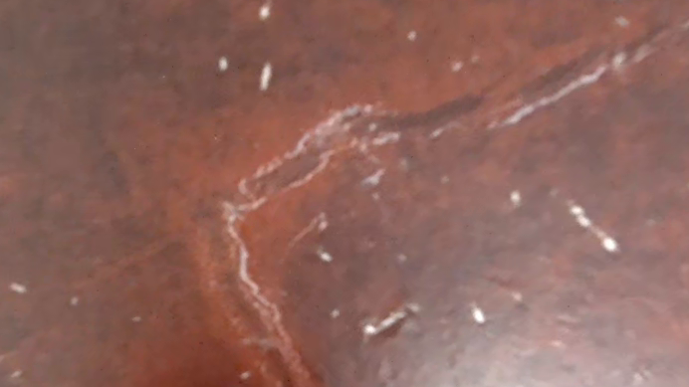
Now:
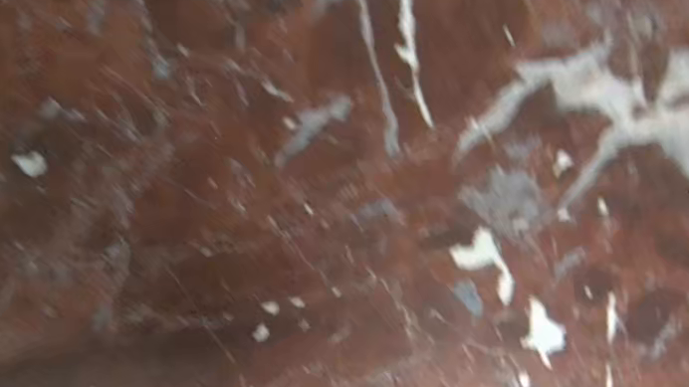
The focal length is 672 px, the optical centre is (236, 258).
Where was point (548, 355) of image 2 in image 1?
out of view
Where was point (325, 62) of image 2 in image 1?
out of view
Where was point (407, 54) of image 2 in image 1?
out of view
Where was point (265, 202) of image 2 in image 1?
out of view
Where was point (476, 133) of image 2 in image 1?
out of view
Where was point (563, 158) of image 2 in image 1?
out of view
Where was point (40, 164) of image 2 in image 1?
out of view
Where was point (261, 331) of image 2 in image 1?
out of view
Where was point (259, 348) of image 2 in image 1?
out of view
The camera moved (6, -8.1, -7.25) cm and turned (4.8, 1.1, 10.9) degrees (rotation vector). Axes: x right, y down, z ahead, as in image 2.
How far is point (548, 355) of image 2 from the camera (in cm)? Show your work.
Same point in image 1: out of view, so can't triangulate
Depth by eye: about 16.1 cm
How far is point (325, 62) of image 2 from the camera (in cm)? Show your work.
Same point in image 1: out of view, so can't triangulate
Depth by eye: about 15.6 cm
